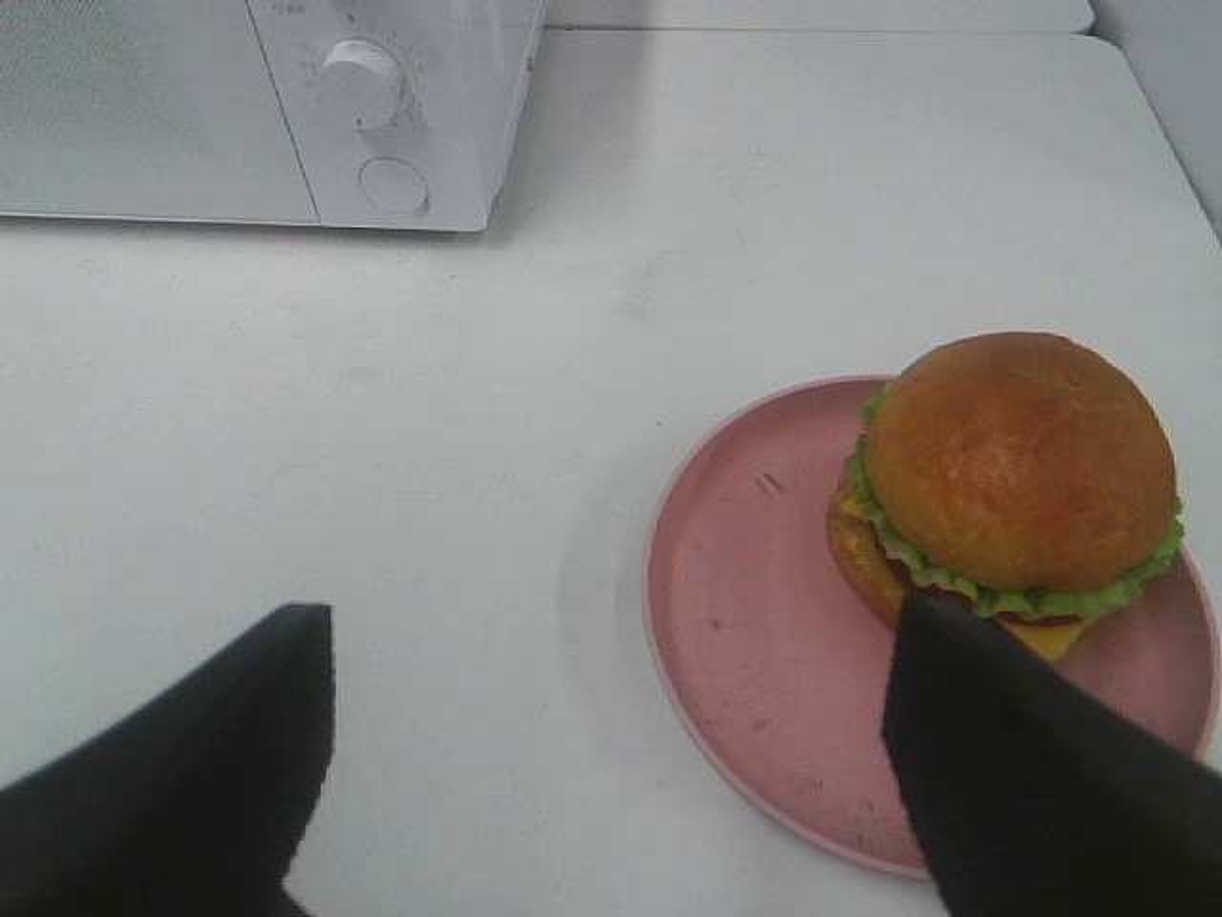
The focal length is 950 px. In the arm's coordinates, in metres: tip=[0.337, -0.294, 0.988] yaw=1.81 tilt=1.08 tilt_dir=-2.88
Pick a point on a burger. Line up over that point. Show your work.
Burger: at (1012, 480)
Going straight down, the gripper lands: below the image
Error right in the image ≈ 0.129 m
Error up in the image ≈ 0.131 m
Image right, in the arm's axes = (cos(yaw), sin(yaw)) = (cos(1.81), sin(1.81)) = (-0.237, 0.972)
Image up, in the arm's axes = (-sin(yaw), cos(yaw)) = (-0.972, -0.237)
Move = error right × image right + error up × image up = 0.129 × (-0.237, 0.972) + 0.131 × (-0.972, -0.237) = (-0.158, 0.094) m
Target = tip + move = (0.337, -0.294) + (-0.158, 0.094) = (0.179, -0.200) m
Distance to move = √((-0.158)² + 0.094²) = 0.184 m
Lined up to begin with (within 0.02 m)? 0.184 ≥ 0.02, so no
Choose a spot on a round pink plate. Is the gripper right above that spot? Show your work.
Round pink plate: at (745, 575)
Going straight down, the gripper lands: below the image
Error right in the image ≈ 0.055 m
Error up in the image ≈ 0.157 m
Image right, in the arm's axes = (cos(yaw), sin(yaw)) = (cos(1.81), sin(1.81)) = (-0.237, 0.972)
Image up, in the arm's axes = (-sin(yaw), cos(yaw)) = (-0.972, -0.237)
Move = error right × image right + error up × image up = 0.055 × (-0.237, 0.972) + 0.157 × (-0.972, -0.237) = (-0.166, 0.016) m
Target = tip + move = (0.337, -0.294) + (-0.166, 0.016) = (0.171, -0.278) m
Distance to move = √((-0.166)² + 0.016²) = 0.167 m
Lined up (within 0.02 m)? 0.167 ≥ 0.02, so no
